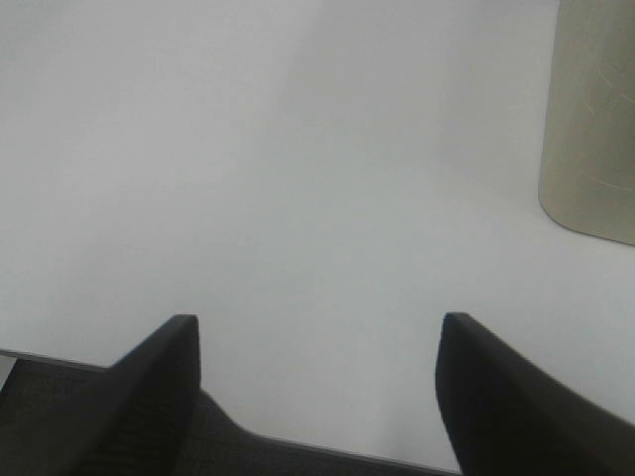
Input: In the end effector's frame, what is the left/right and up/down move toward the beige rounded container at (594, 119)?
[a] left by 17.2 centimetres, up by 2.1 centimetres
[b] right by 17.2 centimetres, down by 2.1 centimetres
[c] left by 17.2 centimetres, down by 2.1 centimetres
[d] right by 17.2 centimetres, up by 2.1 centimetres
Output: d
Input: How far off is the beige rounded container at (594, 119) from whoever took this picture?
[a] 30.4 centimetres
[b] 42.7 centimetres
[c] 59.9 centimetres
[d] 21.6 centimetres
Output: a
